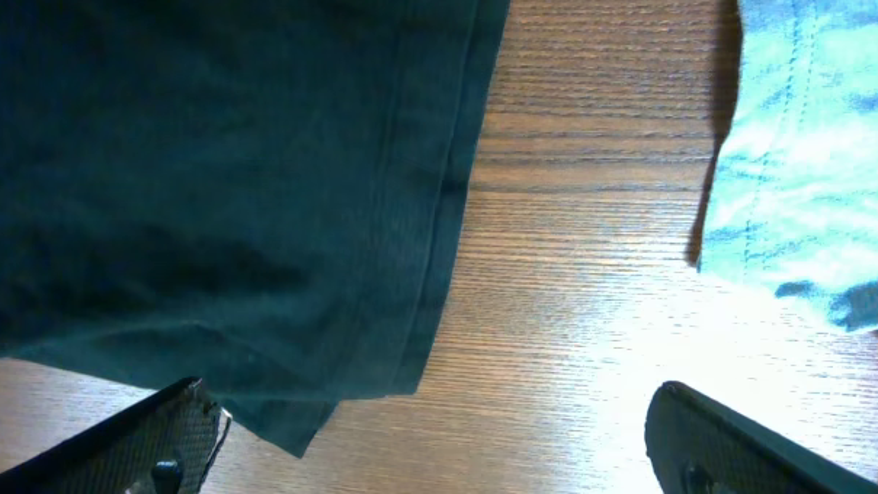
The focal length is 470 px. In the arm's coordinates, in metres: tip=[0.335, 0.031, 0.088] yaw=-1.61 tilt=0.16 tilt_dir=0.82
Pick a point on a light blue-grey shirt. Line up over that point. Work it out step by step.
Light blue-grey shirt: at (813, 160)
Going straight down, the gripper lands at: (462, 242)
Offset right in the picture ≈ 0.116 m
Offset up in the picture ≈ 0.037 m
Picture right, in the arm's axes = (cos(yaw), sin(yaw)) = (cos(-1.61), sin(-1.61)) = (-0.039, -0.999)
Picture up, in the arm's axes = (-sin(yaw), cos(yaw)) = (0.999, -0.039)
Move = offset right × picture right + offset up × picture up = 0.116 × (-0.039, -0.999) + 0.037 × (0.999, -0.039) = (0.032, -0.117) m
Goal = tip + move = (0.335, 0.031) + (0.032, -0.117) = (0.367, -0.086) m
Length of the move = √(0.032² + (-0.117)²) = 0.121 m
Lined up already (within 0.02 m)? 0.121 ≥ 0.02, so no
